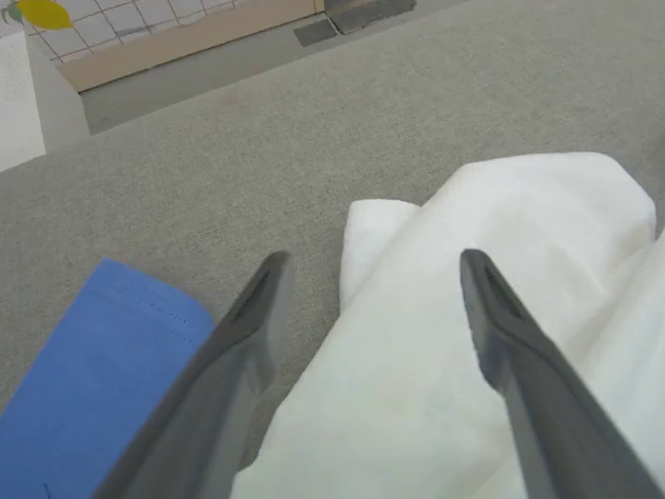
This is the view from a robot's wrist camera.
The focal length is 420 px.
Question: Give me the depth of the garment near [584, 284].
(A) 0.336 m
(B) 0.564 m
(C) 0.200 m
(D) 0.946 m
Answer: (C)

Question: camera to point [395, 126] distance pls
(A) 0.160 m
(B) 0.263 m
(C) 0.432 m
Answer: (B)

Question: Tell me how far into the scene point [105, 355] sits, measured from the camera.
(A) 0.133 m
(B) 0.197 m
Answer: (B)

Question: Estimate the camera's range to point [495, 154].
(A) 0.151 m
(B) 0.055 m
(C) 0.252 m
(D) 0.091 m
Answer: (C)

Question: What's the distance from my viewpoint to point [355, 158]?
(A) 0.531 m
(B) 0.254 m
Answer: (B)

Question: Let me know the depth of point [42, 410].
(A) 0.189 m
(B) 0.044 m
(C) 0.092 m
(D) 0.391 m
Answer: (A)

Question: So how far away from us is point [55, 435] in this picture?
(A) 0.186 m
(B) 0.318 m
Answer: (A)

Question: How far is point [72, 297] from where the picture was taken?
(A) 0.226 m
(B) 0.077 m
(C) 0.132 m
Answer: (A)

